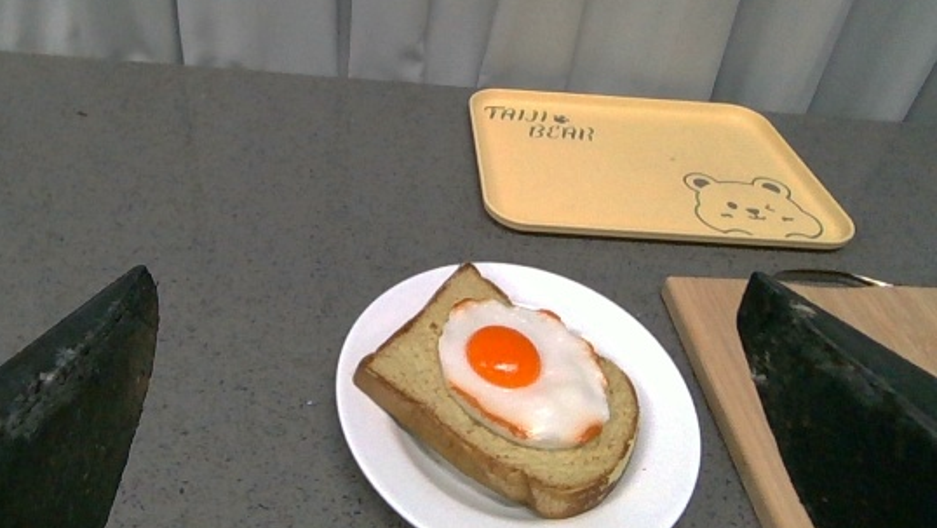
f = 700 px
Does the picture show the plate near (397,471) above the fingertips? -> no
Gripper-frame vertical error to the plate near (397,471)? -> 23.8cm down
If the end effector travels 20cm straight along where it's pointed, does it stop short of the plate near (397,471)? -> no
